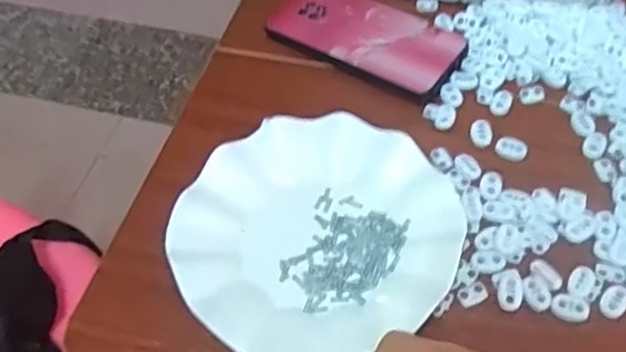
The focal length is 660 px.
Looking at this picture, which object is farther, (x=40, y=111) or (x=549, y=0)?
(x=40, y=111)

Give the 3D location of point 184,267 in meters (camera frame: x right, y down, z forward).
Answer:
(-0.083, 0.059, 0.430)

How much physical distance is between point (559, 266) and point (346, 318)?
143 millimetres

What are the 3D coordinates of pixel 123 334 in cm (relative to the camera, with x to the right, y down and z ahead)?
(-12.1, 10.1, 42.5)

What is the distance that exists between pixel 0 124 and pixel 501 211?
1.04 metres

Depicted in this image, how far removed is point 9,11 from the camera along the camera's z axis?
1.47m

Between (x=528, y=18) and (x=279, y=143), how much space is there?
24.2 cm

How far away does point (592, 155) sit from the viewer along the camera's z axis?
18.89 inches

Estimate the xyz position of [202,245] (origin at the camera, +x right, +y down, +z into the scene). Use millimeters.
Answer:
(-74, 46, 443)

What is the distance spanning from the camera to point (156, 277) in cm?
44.1

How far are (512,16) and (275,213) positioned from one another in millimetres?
271

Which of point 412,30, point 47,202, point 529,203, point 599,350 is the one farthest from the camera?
point 47,202

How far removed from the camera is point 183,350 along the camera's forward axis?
41.8 centimetres

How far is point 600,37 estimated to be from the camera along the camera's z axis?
20.78 inches

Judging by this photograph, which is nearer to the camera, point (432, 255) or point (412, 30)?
point (432, 255)

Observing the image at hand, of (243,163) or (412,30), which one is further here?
(412,30)

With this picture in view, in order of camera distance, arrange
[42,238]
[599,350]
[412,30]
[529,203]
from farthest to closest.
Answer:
[42,238], [412,30], [529,203], [599,350]

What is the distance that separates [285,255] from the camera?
444 millimetres

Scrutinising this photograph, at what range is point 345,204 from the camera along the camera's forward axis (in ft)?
1.53

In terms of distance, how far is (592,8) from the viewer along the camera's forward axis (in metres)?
0.55

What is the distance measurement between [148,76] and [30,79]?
0.765ft

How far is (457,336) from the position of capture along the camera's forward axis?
414 millimetres

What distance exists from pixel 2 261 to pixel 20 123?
2.037ft
